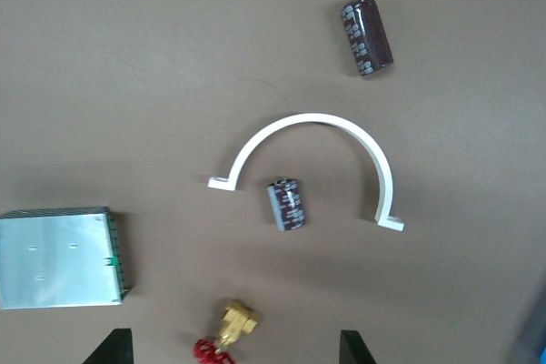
If the white curved plastic hook started tipping sideways toward the dark cylindrical electrolytic capacitor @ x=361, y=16, which side of the white curved plastic hook, right or left as the camera sees it, would need a brace?
right
Splitting the image down the middle and listing items per half, on which half's list, right or left, does the dark cylindrical electrolytic capacitor appear?
right
Taking image rows numbered from the bottom, is the row of the white curved plastic hook minus the row of the dark cylindrical electrolytic capacitor negative or positive?
negative
